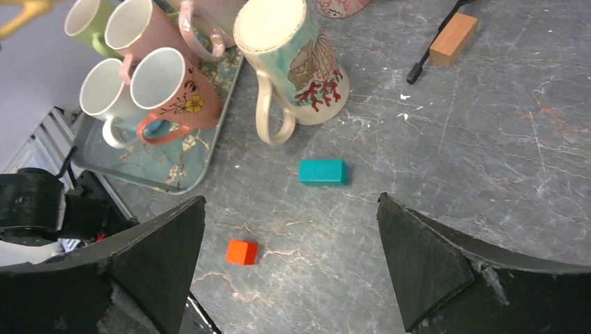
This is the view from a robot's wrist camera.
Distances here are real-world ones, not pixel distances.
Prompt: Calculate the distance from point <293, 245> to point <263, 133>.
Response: 13.3 cm

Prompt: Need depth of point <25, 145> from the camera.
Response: 61.7 cm

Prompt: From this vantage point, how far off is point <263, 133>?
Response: 33.5 cm

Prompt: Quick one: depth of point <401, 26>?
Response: 37.4 cm

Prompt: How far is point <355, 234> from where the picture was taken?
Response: 32.7 cm

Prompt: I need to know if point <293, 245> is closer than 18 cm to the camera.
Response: no

